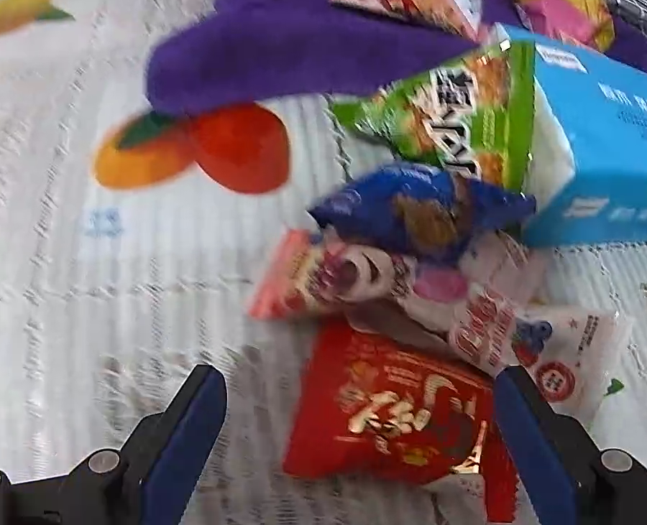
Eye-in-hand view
- Give me the range from the camera to the point at (346, 281). Reply in plain English.
- About 5.2 inches.
- Find the distance between the purple towel located at (268, 10) and the camera. Reply in plain English.
- Looks like 6.6 inches.
- distance camera the fruit-print tablecloth located at (9, 225)
Reply in plain English.
- About 5.6 inches.
- which one closer to camera, the point at (12, 158) or the point at (141, 502)? Reply in plain English.
- Closer: the point at (141, 502)
- Estimate the camera's range to the point at (374, 250). Reply in plain English.
- Roughly 5.3 inches.
- Straight-line distance, the point at (459, 426) to the purple towel located at (268, 10)? Reply in plain English.
- roughly 6.9 inches
- Give the depth of the point at (459, 426) relative to the camera. Reply in plain English.
- The point at (459, 426) sits about 4.6 inches away.
- distance from camera to the point at (46, 439)? Reply in plain English.
- Roughly 4.4 inches from the viewpoint.
